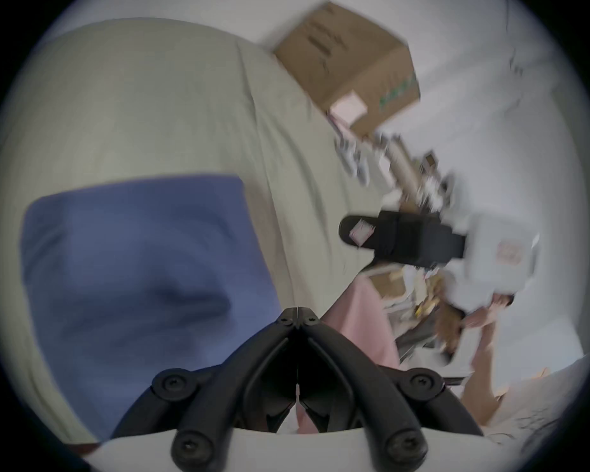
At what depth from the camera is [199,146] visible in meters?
0.202

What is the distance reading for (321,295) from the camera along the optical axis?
26.5cm

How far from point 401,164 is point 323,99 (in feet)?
2.345

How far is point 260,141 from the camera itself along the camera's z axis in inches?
11.50

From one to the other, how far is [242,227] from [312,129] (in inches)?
17.04

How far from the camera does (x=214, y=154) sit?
214 millimetres

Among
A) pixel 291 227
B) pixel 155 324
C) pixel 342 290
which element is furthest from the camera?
pixel 342 290

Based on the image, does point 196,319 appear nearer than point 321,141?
Yes

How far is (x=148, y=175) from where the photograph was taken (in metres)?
0.144

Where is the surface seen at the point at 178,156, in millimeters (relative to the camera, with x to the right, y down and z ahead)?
(-141, -96, 176)

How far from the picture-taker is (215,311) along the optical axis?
15.1cm

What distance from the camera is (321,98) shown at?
0.628m

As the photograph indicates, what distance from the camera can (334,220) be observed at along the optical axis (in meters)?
0.363

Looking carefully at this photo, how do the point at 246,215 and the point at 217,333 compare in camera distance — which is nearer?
the point at 217,333

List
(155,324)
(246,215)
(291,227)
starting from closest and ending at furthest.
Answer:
(155,324)
(246,215)
(291,227)

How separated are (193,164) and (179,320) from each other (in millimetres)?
175

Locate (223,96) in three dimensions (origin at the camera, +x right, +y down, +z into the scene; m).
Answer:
(-0.140, -0.271, 0.268)

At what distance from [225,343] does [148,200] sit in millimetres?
157

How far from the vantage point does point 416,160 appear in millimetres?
2166

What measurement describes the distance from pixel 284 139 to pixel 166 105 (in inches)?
9.52

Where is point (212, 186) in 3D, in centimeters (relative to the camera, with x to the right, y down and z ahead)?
(-9.7, -5.8, 19.2)

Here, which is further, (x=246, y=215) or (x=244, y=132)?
(x=244, y=132)

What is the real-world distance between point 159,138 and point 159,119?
40mm
